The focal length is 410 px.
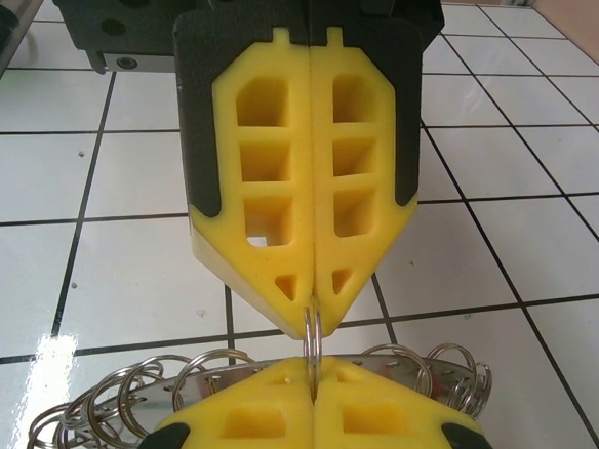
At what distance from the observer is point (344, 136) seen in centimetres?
8.8

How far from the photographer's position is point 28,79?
385mm

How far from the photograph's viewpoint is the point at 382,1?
0.089m

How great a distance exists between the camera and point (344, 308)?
9.2 centimetres

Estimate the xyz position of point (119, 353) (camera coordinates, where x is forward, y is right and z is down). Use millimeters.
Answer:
(229, -102, 73)

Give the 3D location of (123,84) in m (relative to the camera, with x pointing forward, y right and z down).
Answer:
(0.396, -0.171, -0.136)

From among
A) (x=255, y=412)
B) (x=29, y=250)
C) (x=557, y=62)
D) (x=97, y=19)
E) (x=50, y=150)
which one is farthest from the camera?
(x=557, y=62)

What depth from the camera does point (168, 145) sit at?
1.136 feet

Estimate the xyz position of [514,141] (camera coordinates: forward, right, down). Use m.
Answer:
(0.402, 0.215, -0.083)

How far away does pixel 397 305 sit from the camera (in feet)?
0.878

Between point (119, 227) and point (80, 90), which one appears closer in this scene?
point (119, 227)

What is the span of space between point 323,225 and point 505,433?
0.684ft

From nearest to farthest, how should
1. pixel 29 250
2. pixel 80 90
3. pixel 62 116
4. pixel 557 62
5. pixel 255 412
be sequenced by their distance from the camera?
pixel 255 412, pixel 29 250, pixel 62 116, pixel 80 90, pixel 557 62

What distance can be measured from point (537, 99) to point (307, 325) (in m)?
0.489

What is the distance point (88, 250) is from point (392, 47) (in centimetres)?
24.9

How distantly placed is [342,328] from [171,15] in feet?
0.661

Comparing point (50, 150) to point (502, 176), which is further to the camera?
point (502, 176)

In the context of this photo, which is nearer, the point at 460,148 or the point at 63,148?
the point at 63,148

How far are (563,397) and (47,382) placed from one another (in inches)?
11.65

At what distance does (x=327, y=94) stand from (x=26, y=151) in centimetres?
33.0

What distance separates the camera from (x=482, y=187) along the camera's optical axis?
13.88 inches

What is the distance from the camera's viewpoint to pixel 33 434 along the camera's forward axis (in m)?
0.197

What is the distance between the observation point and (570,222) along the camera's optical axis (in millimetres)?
335
